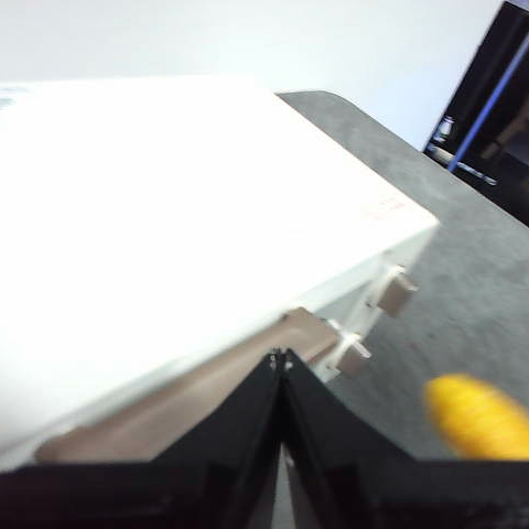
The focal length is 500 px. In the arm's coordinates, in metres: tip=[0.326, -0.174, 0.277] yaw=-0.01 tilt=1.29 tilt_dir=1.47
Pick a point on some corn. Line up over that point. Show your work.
Corn: pixel (497, 418)
Where the gripper would land: (230, 502)
Gap right in the image ~ 0.122 m
Gap up in the image ~ 0.061 m
Image right, in the arm's axes = (cos(yaw), sin(yaw)) = (cos(-0.01), sin(-0.01)) = (1.000, -0.010)
Image up, in the arm's axes = (-sin(yaw), cos(yaw)) = (0.010, 1.000)
Move = gap right * image right + gap up * image up = 0.122 * (1.000, -0.010) + 0.061 * (0.010, 1.000) = (0.123, 0.060) m
Target = tip + move = (0.326, -0.174) + (0.123, 0.060) = (0.449, -0.114) m
Distance to move = sqrt(0.123**2 + 0.060**2) = 0.137 m
Lined up to begin with (within 0.02 m)? 0.137 >= 0.02, so no
